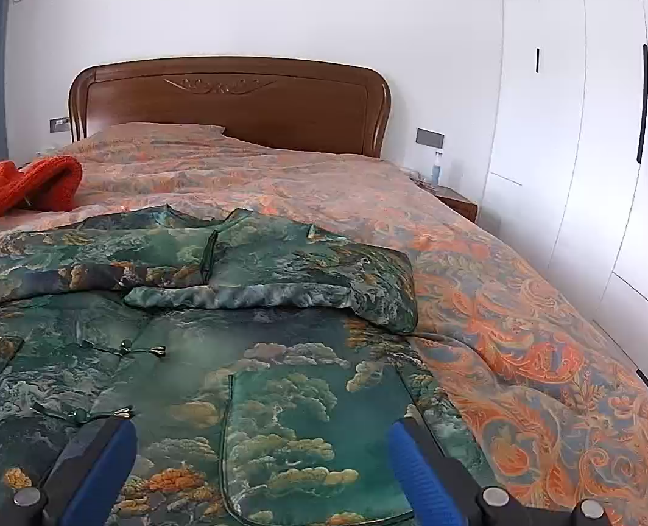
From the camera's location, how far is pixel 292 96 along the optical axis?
70.48 inches

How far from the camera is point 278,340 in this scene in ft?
0.982

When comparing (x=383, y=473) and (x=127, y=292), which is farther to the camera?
(x=127, y=292)

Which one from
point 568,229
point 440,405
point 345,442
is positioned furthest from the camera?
point 568,229

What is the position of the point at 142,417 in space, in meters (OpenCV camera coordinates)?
(-0.109, 0.093, 0.194)

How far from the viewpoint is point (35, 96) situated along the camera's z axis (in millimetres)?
1694

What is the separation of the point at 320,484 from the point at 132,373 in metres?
0.154

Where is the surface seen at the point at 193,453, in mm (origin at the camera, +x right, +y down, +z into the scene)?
(-71, 107, 181)

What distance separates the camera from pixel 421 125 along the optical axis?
1.984 m

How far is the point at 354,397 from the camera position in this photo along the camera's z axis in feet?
0.803

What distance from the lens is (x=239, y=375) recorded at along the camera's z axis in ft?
0.809

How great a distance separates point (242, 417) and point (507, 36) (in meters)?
2.417

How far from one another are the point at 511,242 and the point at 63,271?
1.960 m

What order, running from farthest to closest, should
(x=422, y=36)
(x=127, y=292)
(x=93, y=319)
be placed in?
(x=422, y=36) → (x=127, y=292) → (x=93, y=319)

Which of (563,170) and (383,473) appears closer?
(383,473)

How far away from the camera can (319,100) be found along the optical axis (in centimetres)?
180.5

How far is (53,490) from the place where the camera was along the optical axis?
5.4cm

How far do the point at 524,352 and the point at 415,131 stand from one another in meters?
1.848

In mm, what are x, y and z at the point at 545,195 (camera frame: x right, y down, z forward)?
(1061, -348, 1535)

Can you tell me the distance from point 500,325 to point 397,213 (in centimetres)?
41.5

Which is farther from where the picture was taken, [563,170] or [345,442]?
[563,170]

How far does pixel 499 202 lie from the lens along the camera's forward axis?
6.414 ft

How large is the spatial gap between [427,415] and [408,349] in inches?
4.23
